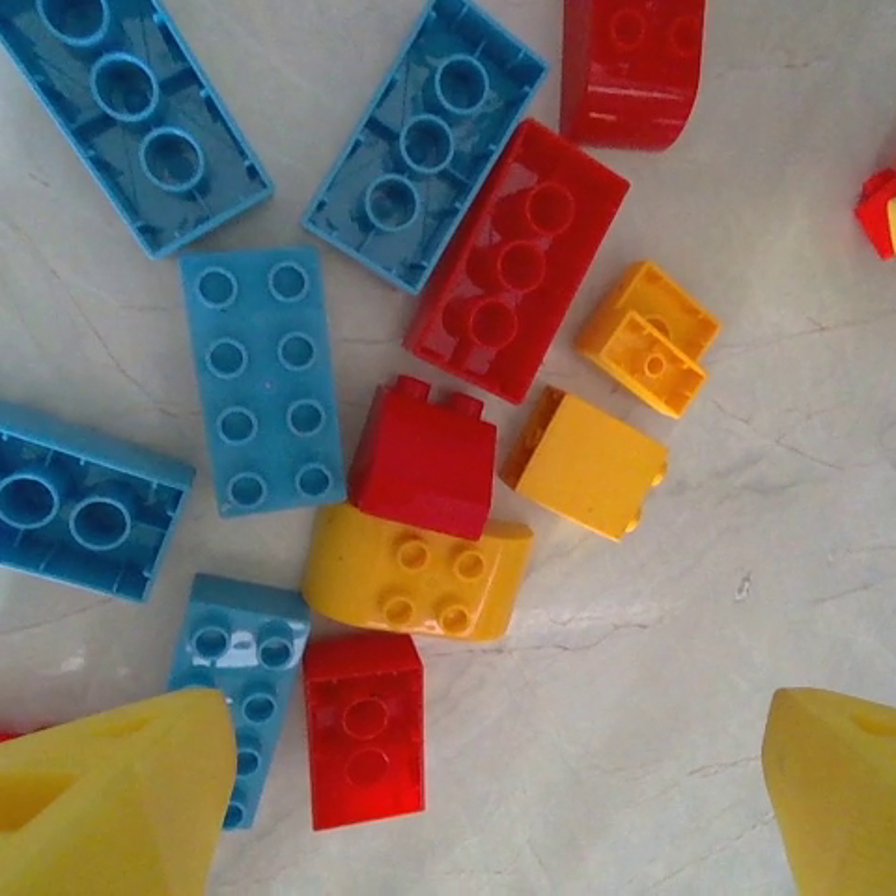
left or right: which way must the yellow curved lego at pixel [415, 575] be moved to line up with the gripper?
Answer:
right
Are the jaws located right of the red lego at pixel [366, 728] in this frame? Write 1 for yes and 0 for no.
Answer:
1
For reaching the red lego at pixel [366, 728], does the yellow curved lego at pixel [415, 575] go up or down in the picture?
Answer:
down
